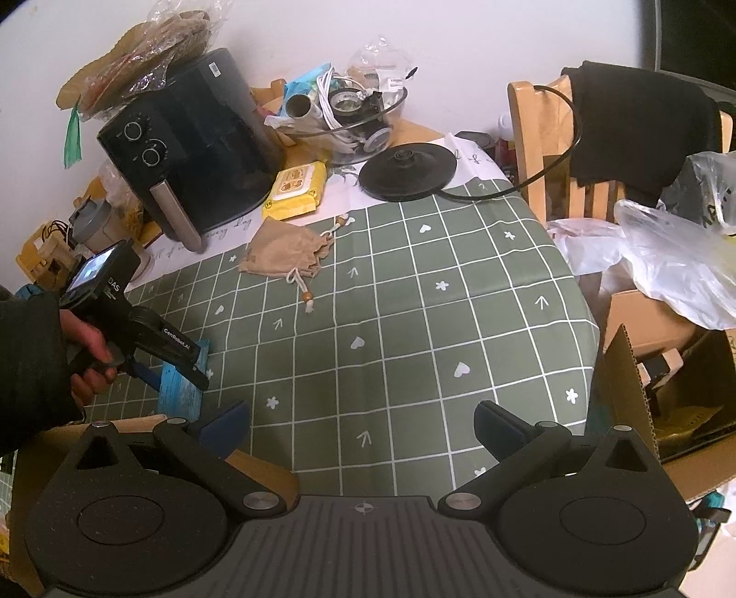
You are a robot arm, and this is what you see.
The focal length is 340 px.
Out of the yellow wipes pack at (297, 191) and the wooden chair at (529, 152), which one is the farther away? yellow wipes pack
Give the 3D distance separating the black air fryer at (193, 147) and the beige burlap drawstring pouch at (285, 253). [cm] 23.8
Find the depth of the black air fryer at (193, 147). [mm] 436
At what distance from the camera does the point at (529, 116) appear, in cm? 34.4
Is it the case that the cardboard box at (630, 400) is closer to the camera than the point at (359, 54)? yes
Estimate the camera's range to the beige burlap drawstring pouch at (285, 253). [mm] 436
